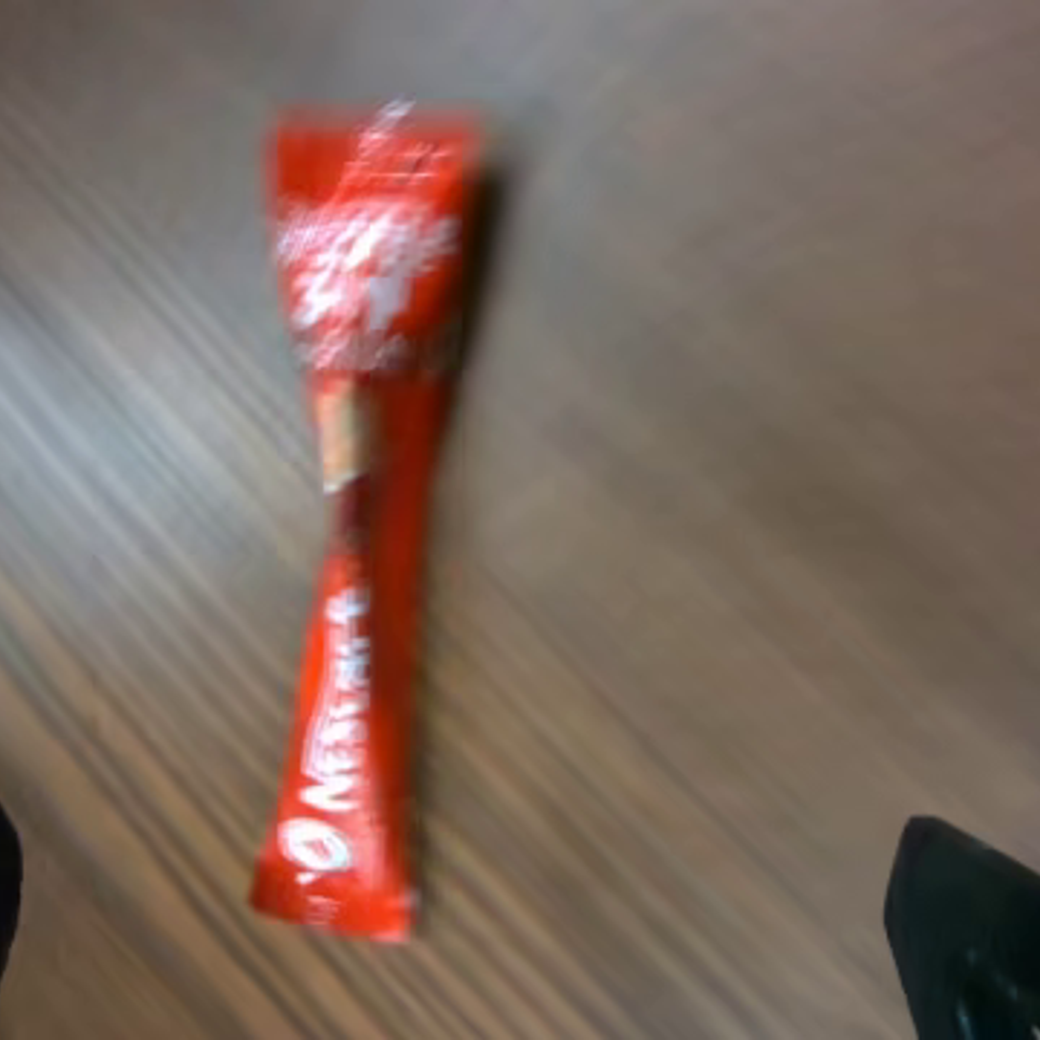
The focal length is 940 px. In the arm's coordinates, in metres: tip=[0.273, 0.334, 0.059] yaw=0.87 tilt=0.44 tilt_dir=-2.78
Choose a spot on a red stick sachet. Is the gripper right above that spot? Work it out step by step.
Red stick sachet: at (377, 174)
Spot straight below the gripper: (622, 629)
Offset right in the image: about -0.039 m
Offset up in the image: about 0.076 m
Image right, in the arm's axes = (cos(yaw), sin(yaw)) = (cos(0.87), sin(0.87)) = (0.645, 0.764)
Image up, in the arm's axes = (-sin(yaw), cos(yaw)) = (-0.764, 0.645)
Move = offset right * image right + offset up * image up = -0.039 * (0.645, 0.764) + 0.076 * (-0.764, 0.645) = (-0.083, 0.019) m
New position = tip + move = (0.273, 0.334) + (-0.083, 0.019) = (0.190, 0.353) m
Length of the move = sqrt((-0.083)^2 + 0.019^2) = 0.085 m
Lined up (within 0.02 m)? 0.085 >= 0.02, so no
